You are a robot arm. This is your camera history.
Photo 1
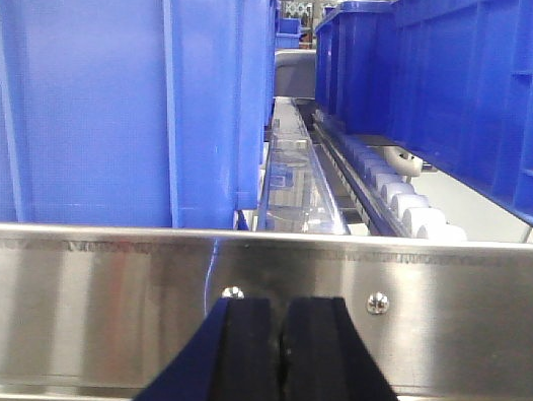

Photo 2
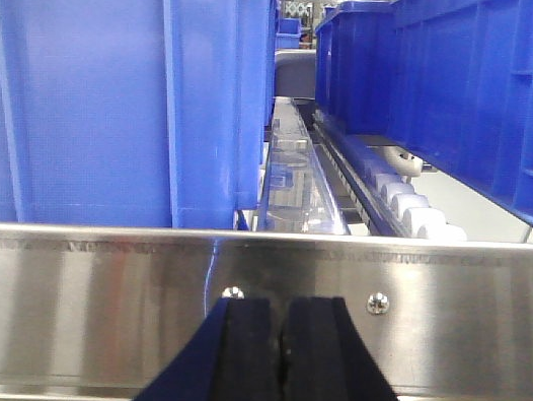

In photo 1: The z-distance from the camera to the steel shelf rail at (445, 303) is 0.21 m.
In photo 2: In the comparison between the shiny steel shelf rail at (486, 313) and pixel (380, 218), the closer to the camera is the shiny steel shelf rail at (486, 313).
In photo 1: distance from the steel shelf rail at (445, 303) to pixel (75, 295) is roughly 0.16 m
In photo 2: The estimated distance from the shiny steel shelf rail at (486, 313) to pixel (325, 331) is 0.14 m.
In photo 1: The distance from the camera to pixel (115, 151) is 0.23 m.
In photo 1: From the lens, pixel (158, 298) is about 0.22 m away.
